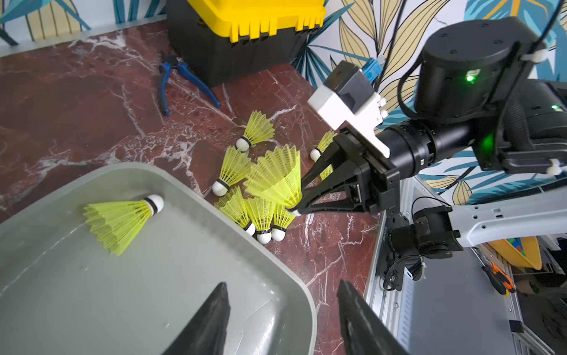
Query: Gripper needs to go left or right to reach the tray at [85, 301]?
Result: Left.
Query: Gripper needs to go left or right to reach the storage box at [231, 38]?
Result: Left.
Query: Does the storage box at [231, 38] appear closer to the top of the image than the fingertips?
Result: Yes.
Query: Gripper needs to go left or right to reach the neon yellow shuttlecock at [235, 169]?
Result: Left.
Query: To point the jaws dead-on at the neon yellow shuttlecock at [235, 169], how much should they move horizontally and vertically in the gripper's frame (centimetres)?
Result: Left 8 cm, down 6 cm.
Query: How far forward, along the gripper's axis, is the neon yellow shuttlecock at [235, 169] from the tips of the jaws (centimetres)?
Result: 25 cm.
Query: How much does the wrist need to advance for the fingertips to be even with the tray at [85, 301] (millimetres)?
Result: 82 mm.
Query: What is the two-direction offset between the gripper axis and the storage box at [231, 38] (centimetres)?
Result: Left 9 cm, up 13 cm.
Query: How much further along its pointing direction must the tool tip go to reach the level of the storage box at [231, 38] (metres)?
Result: 0.33 m.
